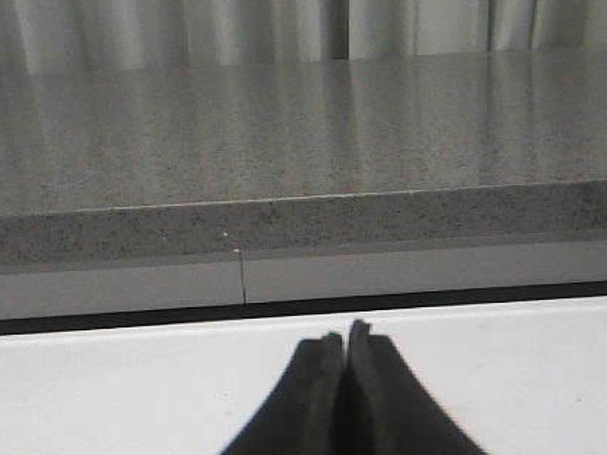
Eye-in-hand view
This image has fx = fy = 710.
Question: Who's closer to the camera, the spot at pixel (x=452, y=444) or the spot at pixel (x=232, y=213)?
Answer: For the spot at pixel (x=452, y=444) versus the spot at pixel (x=232, y=213), closer to the camera is the spot at pixel (x=452, y=444).

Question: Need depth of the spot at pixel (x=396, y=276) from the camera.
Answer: The image puts the spot at pixel (x=396, y=276) at a depth of 21.4 inches.

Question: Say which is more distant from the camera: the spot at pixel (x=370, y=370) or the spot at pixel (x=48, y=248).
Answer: Of the spot at pixel (x=370, y=370) and the spot at pixel (x=48, y=248), the more distant from the viewpoint is the spot at pixel (x=48, y=248).

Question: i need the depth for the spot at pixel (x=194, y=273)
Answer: The image puts the spot at pixel (x=194, y=273) at a depth of 21.1 inches.

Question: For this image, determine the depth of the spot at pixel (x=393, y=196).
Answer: The camera's distance to the spot at pixel (x=393, y=196) comes out to 19.9 inches.

